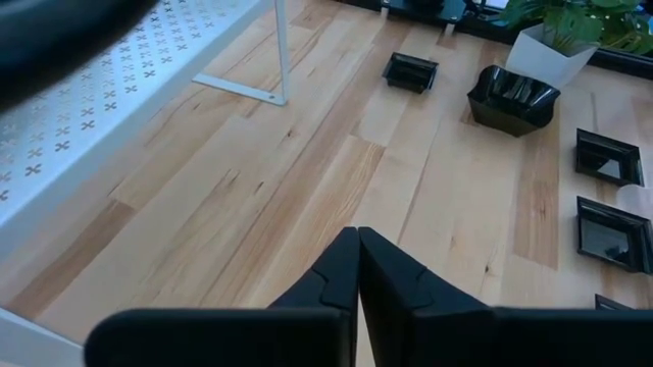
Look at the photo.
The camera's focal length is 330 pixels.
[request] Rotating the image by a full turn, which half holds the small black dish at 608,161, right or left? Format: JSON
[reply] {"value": "right"}
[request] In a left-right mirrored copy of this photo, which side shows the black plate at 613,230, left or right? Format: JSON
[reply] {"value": "left"}
